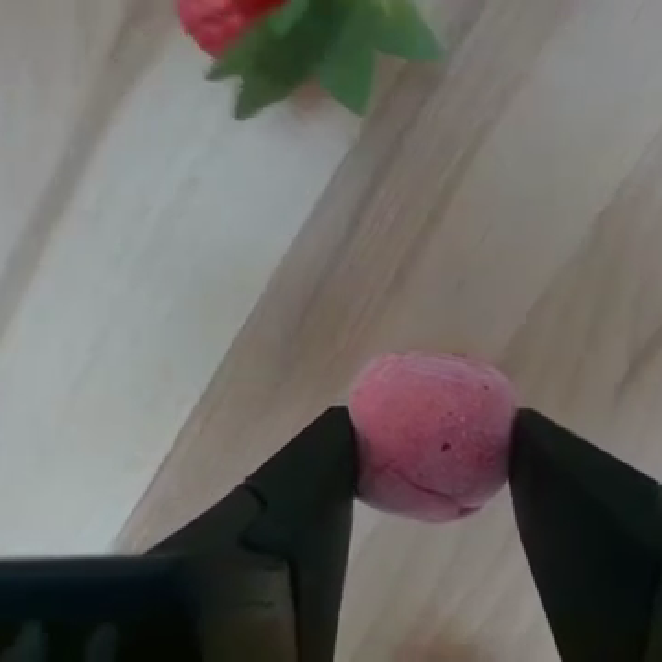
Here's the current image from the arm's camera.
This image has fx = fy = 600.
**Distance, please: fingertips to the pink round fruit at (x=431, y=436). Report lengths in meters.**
0.012 meters.

